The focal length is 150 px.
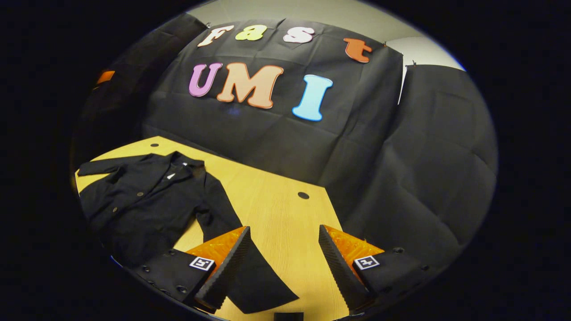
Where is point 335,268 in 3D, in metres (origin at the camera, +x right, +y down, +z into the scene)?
(0.039, 0.079, 0.083)

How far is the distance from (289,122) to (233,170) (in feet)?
1.36

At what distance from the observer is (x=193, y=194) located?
1.261 ft

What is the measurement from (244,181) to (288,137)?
379 millimetres

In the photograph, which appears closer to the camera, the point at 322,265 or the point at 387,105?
the point at 322,265

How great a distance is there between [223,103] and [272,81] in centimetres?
33.5

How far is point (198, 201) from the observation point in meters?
0.36

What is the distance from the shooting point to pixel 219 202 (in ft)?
1.31

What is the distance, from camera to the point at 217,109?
0.79 meters

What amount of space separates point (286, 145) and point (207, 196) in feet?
1.77

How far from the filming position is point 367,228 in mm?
701

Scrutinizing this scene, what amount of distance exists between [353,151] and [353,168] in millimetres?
116

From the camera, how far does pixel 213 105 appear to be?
77.9 cm

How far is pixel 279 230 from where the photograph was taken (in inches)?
15.09

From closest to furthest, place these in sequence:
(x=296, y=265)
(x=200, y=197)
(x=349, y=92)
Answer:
(x=296, y=265) < (x=200, y=197) < (x=349, y=92)

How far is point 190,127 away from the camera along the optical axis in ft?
2.77

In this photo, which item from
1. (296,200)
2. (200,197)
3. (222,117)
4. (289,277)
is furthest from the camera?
(222,117)

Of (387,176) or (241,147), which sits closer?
(387,176)

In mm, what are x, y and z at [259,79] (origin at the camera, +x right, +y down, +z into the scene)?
(-136, -631, 689)

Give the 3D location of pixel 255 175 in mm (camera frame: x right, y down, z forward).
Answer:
(-126, 5, 676)

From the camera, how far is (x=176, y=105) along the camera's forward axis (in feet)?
2.58

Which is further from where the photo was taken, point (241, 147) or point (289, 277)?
point (241, 147)

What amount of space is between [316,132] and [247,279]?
77.5 cm
